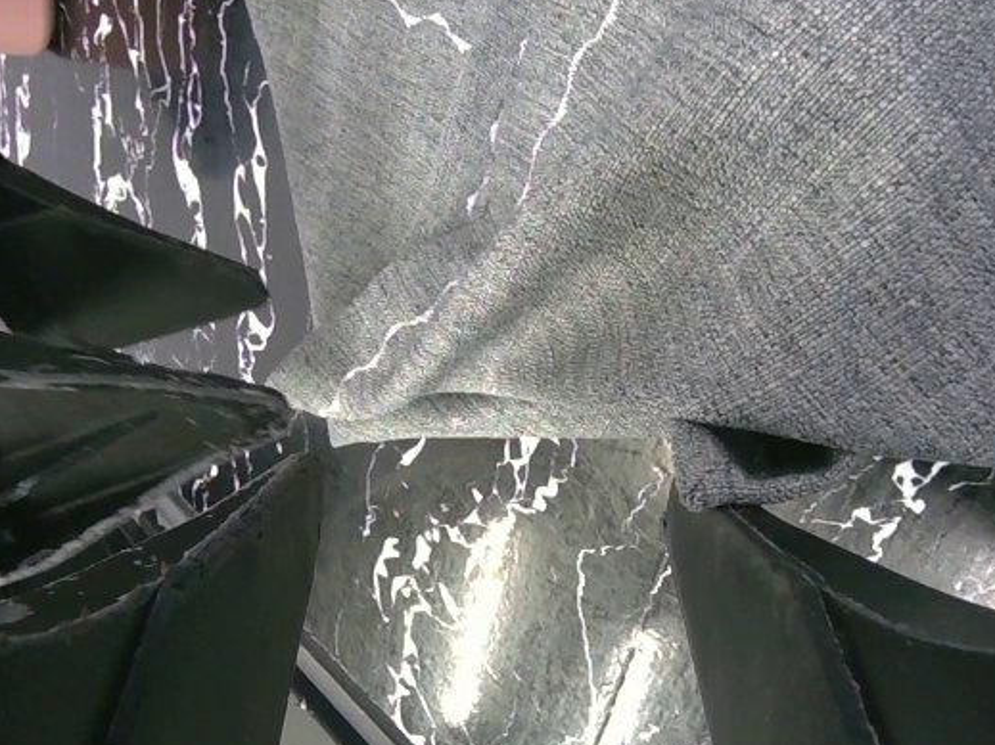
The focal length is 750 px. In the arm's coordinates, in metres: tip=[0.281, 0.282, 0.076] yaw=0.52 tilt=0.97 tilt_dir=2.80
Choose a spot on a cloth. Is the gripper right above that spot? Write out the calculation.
Cloth: at (693, 180)
Spot straight below the gripper: (596, 440)
Offset right in the image ≈ 0.030 m
Offset up in the image ≈ 0.057 m
Image right, in the arm's axes = (cos(yaw), sin(yaw)) = (cos(0.52), sin(0.52)) = (0.868, 0.497)
Image up, in the arm's axes = (-sin(yaw), cos(yaw)) = (-0.497, 0.868)
Move = offset right × image right + offset up × image up = 0.030 × (0.868, 0.497) + 0.057 × (-0.497, 0.868) = (-0.002, 0.064) m
Target = tip + move = (0.281, 0.282) + (-0.002, 0.064) = (0.279, 0.346) m
Distance to move = √((-0.002)² + 0.064²) = 0.064 m
Lined up (within 0.02 m)? 0.064 ≥ 0.02, so no
